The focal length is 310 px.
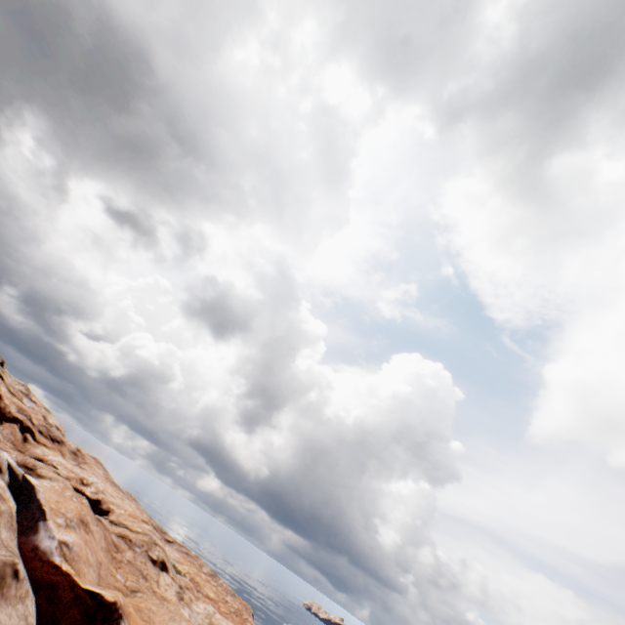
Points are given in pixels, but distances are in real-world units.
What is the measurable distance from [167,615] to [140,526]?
1096cm

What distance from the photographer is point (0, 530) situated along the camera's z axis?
1698 cm

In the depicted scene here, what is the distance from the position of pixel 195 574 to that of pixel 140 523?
66.2 feet

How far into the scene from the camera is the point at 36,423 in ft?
139

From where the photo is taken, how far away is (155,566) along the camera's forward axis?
30797 mm

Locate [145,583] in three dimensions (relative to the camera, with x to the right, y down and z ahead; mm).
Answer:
(-14923, 24146, 27844)

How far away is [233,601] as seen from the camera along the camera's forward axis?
4791 centimetres

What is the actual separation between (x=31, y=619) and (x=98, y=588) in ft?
21.5

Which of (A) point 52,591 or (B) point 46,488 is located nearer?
(A) point 52,591

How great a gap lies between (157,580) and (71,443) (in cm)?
2897

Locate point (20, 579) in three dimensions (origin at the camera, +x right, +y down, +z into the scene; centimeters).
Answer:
(-1452, 1331, 1557)

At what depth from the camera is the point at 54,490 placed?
2425 centimetres

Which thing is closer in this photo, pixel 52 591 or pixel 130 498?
pixel 52 591

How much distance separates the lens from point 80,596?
19.2 m

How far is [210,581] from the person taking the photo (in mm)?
48656

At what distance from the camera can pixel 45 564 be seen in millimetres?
19375

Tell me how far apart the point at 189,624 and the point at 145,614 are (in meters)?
5.00

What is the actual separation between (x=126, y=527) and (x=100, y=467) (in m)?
24.4

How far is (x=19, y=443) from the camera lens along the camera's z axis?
38375 millimetres

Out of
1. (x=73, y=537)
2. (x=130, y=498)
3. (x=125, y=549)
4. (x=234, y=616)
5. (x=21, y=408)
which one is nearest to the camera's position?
(x=73, y=537)

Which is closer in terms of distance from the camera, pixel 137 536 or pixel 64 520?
pixel 64 520

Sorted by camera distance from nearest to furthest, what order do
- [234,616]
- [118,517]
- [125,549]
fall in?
[125,549] → [118,517] → [234,616]

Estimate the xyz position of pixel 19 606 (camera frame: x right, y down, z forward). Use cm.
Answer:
(-1411, 1415, 1502)
